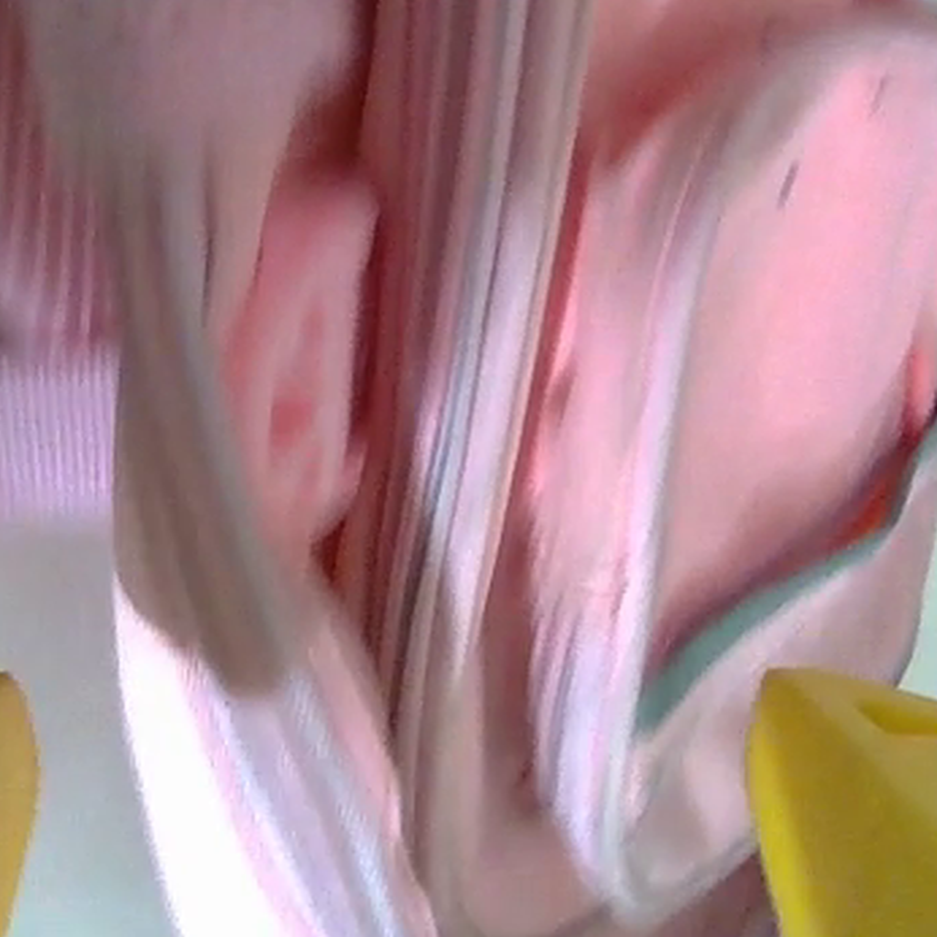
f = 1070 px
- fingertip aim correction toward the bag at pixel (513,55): 1.2 centimeters right; 5.1 centimeters up.
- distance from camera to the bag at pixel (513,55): 10.3 centimeters.
